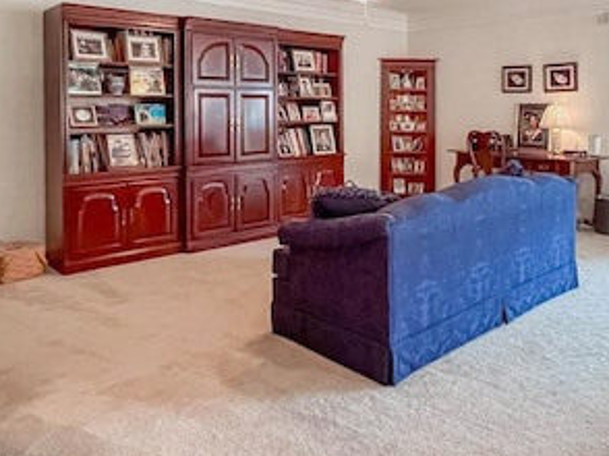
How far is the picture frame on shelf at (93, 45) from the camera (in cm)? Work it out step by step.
Edges: (70, 45), (111, 45)
Real span ≈ 33.0 cm
Apparent span = 111 - 70 = 41 px
Focal length ≈ 650 px
Distance = focal length * real span / apparent span = 650 * 33.0 / 41 = 523.2 cm
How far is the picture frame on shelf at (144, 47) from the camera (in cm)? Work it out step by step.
Edges: (124, 48), (162, 48)
Real span ≈ 32.0 cm
Apparent span = 162 - 124 = 38 px
Distance = focal length * real span / apparent span = 650 * 32.0 / 38 = 547.4 cm
